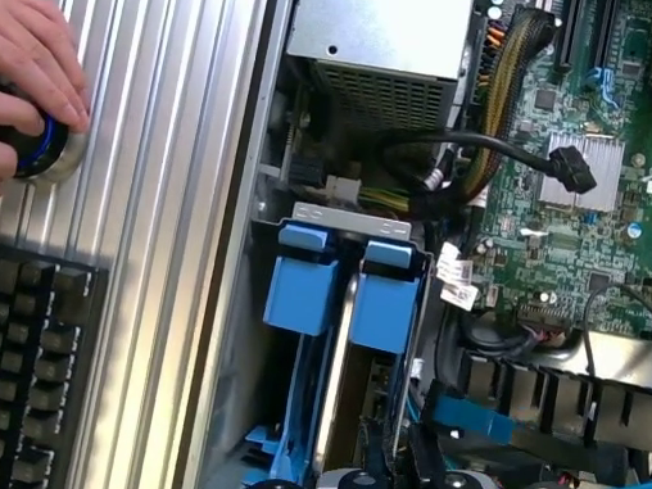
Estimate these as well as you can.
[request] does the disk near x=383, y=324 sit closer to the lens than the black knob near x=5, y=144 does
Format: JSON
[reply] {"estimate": true}
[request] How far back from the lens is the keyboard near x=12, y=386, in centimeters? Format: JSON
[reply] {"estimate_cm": 34.2}
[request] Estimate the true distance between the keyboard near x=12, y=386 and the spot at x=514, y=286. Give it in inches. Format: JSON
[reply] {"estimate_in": 13.1}
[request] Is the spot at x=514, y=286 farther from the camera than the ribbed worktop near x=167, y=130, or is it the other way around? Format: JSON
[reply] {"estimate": "ribbed worktop near x=167, y=130"}
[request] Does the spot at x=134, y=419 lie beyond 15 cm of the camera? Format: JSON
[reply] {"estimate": true}
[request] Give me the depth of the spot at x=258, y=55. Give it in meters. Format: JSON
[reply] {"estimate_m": 0.183}
